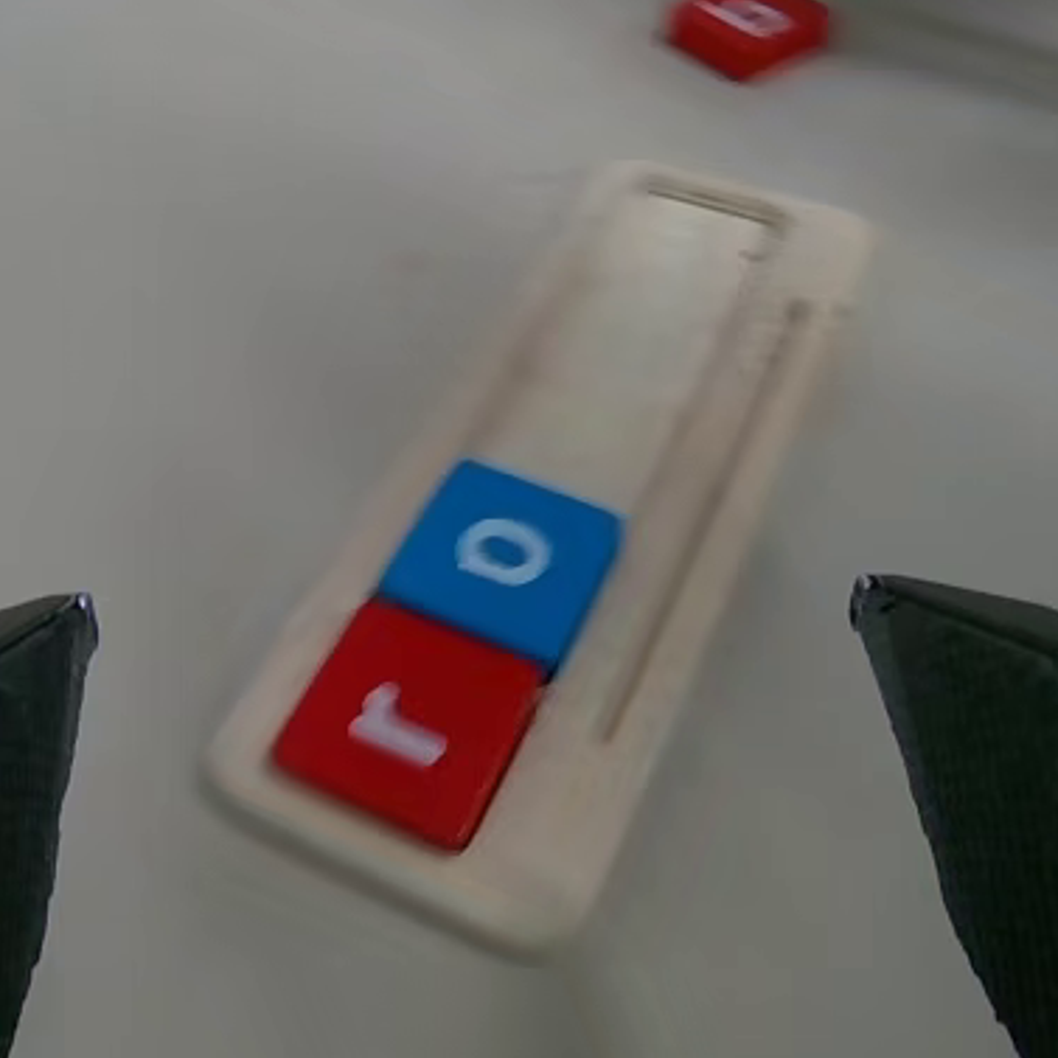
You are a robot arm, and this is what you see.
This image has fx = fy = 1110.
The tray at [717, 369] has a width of 66 mm.
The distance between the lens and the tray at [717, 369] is 219 mm.
